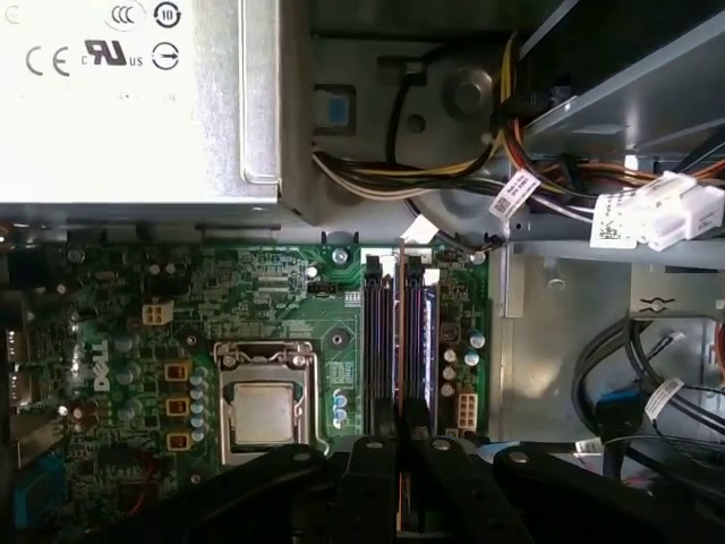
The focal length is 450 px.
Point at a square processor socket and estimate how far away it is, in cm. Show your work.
Pixel: (263, 407)
Endpoints: (262, 384), (264, 444)
Apparent size = sqrt((264 - 262)^2 + (444 - 384)^2) = 60 px
Actual size ≈ 3.2 cm
Distance from the camera = focal length * actual size / apparent size = 450 * 3.2 / 60 = 24.0 cm
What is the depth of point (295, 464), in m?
0.106
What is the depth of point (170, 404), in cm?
22.7
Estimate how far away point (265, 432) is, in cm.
23.2
